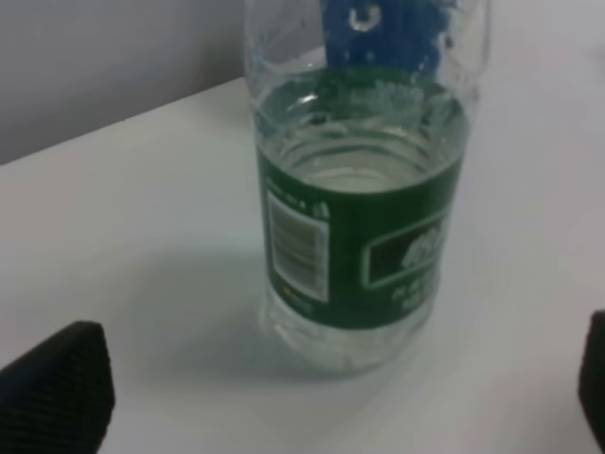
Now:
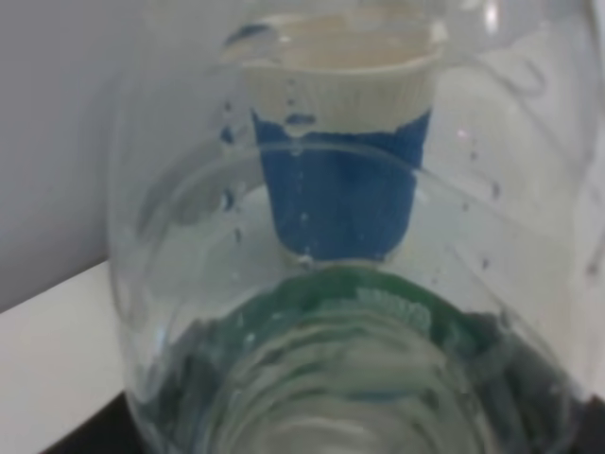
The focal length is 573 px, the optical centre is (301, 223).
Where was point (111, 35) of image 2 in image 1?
out of view
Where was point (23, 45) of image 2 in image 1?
out of view
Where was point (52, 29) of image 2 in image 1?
out of view
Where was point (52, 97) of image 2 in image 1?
out of view
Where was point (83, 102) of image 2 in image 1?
out of view
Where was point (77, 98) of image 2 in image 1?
out of view
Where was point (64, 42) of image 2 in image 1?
out of view
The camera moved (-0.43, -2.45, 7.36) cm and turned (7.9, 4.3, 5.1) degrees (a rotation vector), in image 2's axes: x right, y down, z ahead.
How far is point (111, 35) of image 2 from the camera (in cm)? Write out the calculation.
Match in image 1: out of view, so can't triangulate
Depth by eye: about 28.7 cm
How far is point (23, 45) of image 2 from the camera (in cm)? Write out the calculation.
Match in image 1: out of view, so can't triangulate
Depth by eye: about 25.6 cm
